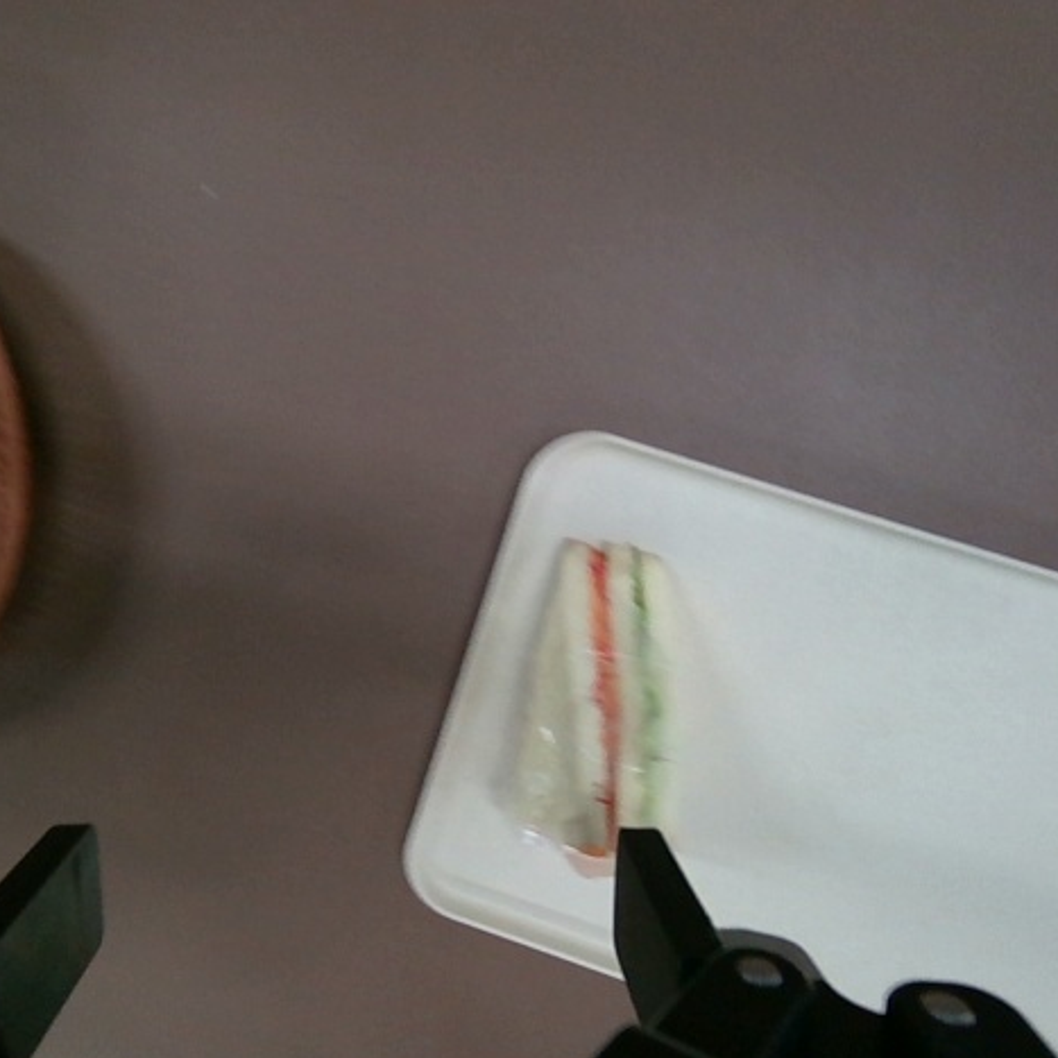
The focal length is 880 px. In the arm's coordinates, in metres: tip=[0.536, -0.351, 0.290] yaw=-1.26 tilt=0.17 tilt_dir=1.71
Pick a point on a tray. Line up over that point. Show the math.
Tray: at (877, 748)
Where the gripper would land: (495, 583)
Error right in the image ≈ 0.184 m
Error up in the image ≈ -0.079 m
Image right, in the arm's axes = (cos(yaw), sin(yaw)) = (cos(-1.26), sin(-1.26)) = (0.306, -0.952)
Image up, in the arm's axes = (-sin(yaw), cos(yaw)) = (0.952, 0.306)
Move = error right × image right + error up × image up = 0.184 × (0.306, -0.952) + (-0.079) × (0.952, 0.306) = (-0.019, -0.199) m
New position = tip + move = (0.536, -0.351) + (-0.019, -0.199) = (0.517, -0.550) m
Distance to move = √((-0.019)² + (-0.199)²) = 0.200 m
Lined up already (within 0.02 m)? 0.200 ≥ 0.02, so no
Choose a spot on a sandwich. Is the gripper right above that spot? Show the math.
Sandwich: at (599, 732)
Where the gripper would land: (495, 583)
Error right in the image ≈ 0.051 m
Error up in the image ≈ -0.075 m
Image right, in the arm's axes = (cos(yaw), sin(yaw)) = (cos(-1.26), sin(-1.26)) = (0.306, -0.952)
Image up, in the arm's axes = (-sin(yaw), cos(yaw)) = (0.952, 0.306)
Move = error right × image right + error up × image up = 0.051 × (0.306, -0.952) + (-0.075) × (0.952, 0.306) = (-0.056, -0.072) m
New position = tip + move = (0.536, -0.351) + (-0.056, -0.072) = (0.480, -0.423) m
Distance to move = √((-0.056)² + (-0.072)²) = 0.091 m
Lined up (within 0.02 m)? 0.091 ≥ 0.02, so no
